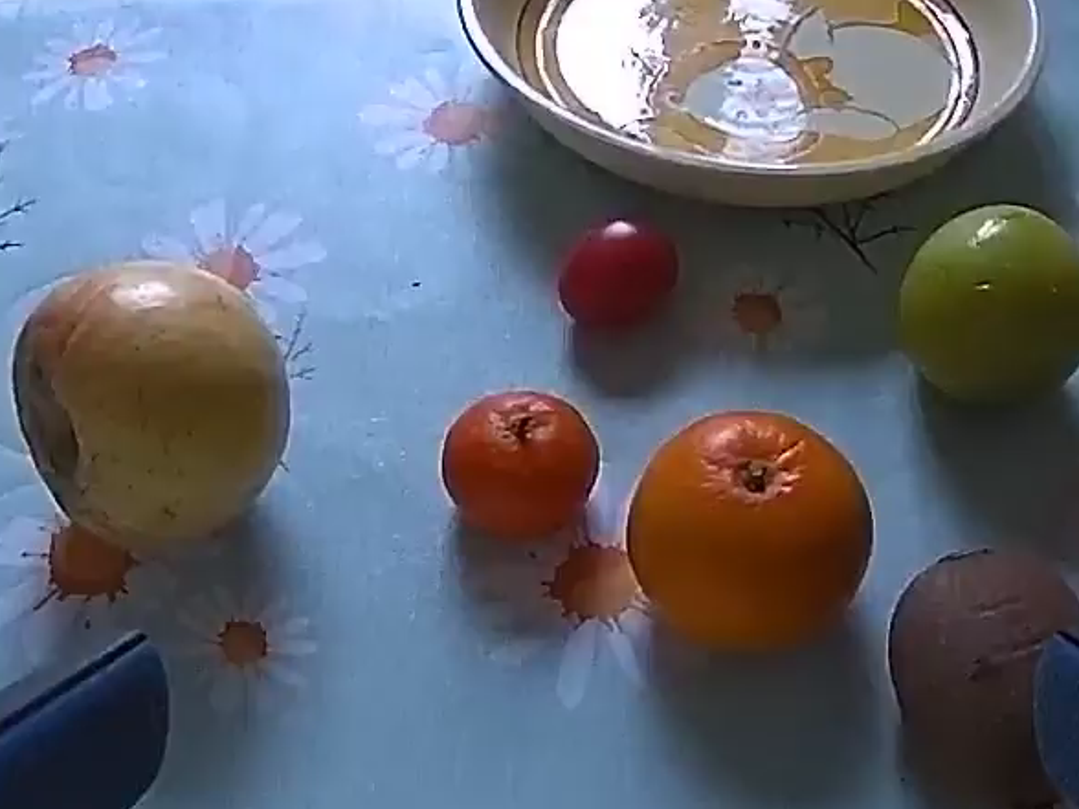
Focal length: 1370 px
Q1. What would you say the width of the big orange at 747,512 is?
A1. about 2.2 inches

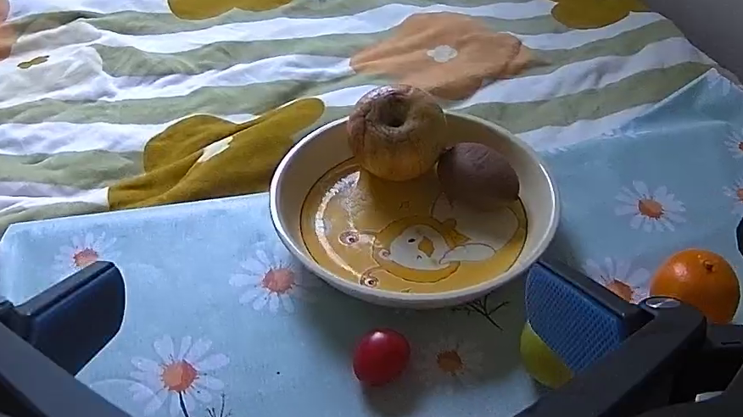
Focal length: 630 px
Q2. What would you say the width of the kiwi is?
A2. about 2.4 inches

